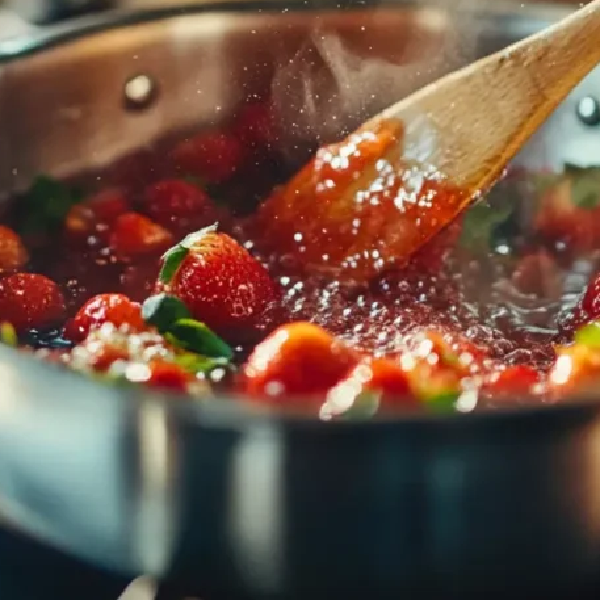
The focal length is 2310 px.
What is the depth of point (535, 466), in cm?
53.4
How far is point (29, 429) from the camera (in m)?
0.55
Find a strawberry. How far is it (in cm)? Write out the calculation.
Position in the image: (217, 280)
Edge pixels: (167, 252), (265, 307)
Size in pixels = √((265 − 167)² + (307 − 252)²) = 112 px
Actual size ≈ 3.1 cm
Distance = focal length × actual size / size in pixels = 2310 × 3.1 / 112 = 63.9 cm
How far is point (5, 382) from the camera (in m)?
0.55
